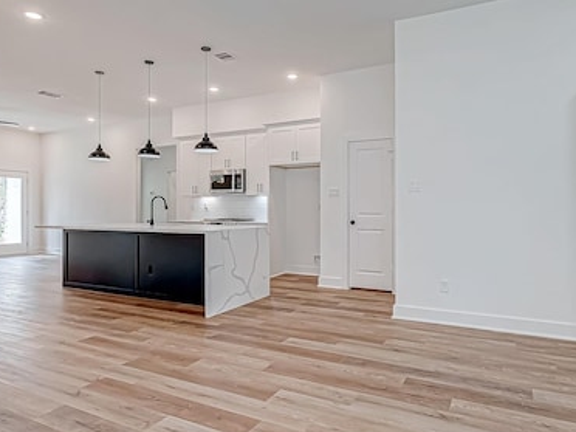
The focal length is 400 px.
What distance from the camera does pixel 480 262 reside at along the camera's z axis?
3701mm

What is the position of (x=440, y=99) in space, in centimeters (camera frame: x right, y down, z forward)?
(152, -115, 387)

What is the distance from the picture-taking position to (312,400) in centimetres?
238

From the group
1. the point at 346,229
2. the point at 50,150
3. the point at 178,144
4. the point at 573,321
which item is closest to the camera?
the point at 573,321

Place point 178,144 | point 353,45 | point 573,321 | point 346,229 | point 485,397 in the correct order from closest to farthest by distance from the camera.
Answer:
point 485,397 < point 573,321 < point 353,45 < point 346,229 < point 178,144

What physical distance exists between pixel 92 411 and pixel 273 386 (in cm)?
102

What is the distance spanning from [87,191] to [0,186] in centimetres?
209

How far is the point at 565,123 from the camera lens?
3328 millimetres

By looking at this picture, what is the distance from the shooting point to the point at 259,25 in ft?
13.9

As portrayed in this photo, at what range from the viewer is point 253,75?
18.9 ft

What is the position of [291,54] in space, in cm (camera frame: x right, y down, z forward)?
(7, -203, 501)

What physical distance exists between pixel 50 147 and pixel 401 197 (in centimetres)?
971

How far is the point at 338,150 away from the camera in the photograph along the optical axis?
5.69m

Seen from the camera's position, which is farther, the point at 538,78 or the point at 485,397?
the point at 538,78

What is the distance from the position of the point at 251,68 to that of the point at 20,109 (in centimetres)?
528

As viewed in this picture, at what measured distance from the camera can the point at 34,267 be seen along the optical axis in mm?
8143

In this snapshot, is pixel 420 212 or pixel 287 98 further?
pixel 287 98

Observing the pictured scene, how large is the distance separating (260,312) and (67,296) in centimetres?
261

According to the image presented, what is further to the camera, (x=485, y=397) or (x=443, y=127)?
(x=443, y=127)

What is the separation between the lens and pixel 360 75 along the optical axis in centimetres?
550

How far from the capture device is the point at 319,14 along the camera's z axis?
3.96m

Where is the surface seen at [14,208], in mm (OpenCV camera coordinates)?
(-6644, -217, 10330)

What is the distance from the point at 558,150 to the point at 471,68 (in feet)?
3.56
